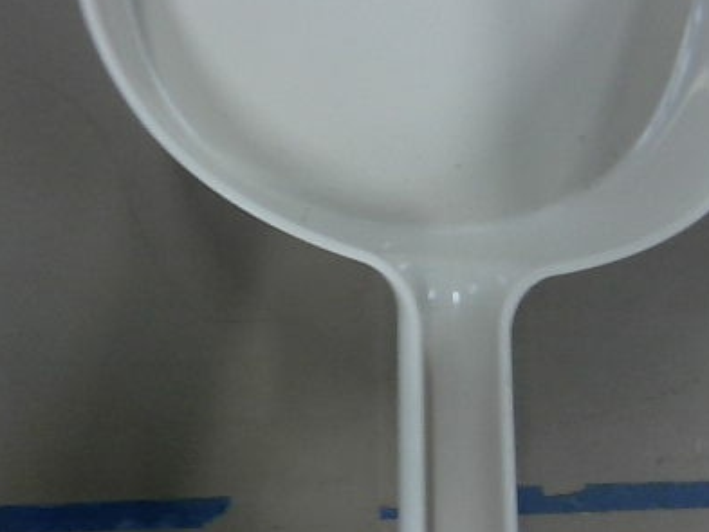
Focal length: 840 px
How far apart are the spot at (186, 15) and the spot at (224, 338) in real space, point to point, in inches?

about 4.2 inches

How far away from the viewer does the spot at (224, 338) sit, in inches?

about 11.1 inches

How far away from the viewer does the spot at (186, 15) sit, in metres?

about 0.276 metres

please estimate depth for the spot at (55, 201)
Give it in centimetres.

about 27.2 centimetres

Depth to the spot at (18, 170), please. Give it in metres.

about 0.270 metres

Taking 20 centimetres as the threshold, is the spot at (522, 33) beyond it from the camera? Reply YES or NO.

YES

